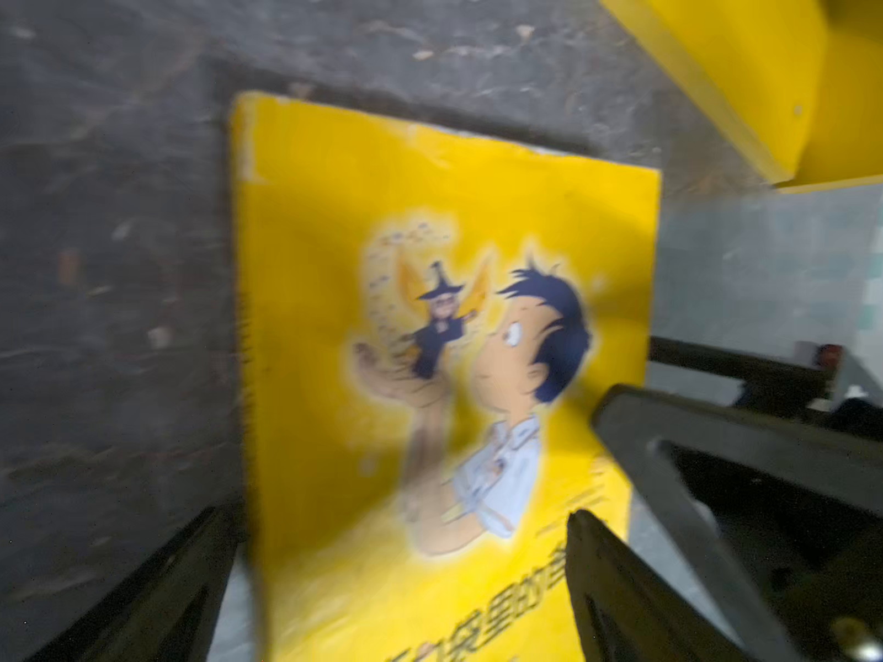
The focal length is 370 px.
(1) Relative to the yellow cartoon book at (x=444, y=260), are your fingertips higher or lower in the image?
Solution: lower
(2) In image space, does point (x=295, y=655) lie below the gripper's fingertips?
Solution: yes
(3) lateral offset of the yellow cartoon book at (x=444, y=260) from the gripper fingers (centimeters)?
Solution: right 1.5 centimeters
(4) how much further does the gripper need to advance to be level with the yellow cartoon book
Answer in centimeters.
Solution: 3.8 centimeters
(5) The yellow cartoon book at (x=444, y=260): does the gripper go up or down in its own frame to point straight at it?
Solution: up
